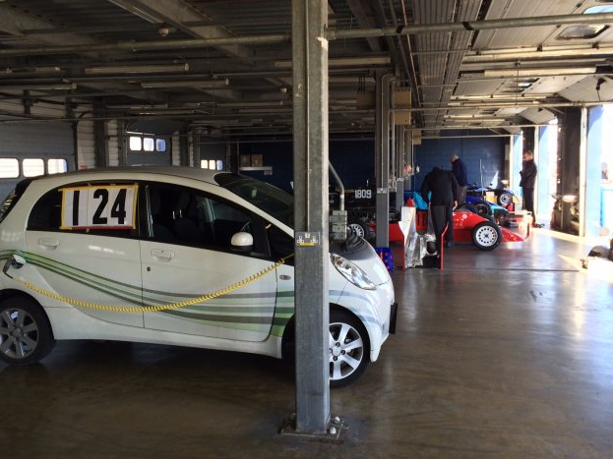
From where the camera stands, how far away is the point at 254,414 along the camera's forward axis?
14.2 feet

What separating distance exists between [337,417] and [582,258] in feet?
27.9

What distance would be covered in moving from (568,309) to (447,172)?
4.82 metres

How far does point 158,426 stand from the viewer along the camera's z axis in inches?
164

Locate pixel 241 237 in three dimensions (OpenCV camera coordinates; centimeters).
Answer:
(-53, 6, 465)

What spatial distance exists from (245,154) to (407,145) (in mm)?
12996

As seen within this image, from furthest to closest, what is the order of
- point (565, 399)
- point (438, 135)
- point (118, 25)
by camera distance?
1. point (438, 135)
2. point (118, 25)
3. point (565, 399)

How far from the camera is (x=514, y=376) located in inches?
199

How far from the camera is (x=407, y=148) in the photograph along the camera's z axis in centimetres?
2034

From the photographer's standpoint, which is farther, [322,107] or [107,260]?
[107,260]

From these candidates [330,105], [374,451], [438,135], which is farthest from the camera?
[438,135]

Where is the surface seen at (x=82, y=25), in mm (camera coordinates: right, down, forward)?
(-3096, -2824, 7781)

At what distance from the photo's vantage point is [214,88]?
12.9 m

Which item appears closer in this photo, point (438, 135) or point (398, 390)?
point (398, 390)

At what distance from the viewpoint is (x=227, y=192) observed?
495cm

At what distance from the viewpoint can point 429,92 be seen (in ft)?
38.8

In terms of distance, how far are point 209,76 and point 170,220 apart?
19.8ft

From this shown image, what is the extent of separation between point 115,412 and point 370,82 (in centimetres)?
951

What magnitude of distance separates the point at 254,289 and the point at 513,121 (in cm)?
2099

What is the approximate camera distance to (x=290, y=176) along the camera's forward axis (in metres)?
31.9

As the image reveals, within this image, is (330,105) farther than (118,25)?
Yes

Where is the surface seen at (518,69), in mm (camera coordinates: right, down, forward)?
(3804, -2886, 10288)

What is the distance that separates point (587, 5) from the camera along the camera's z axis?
6.89m
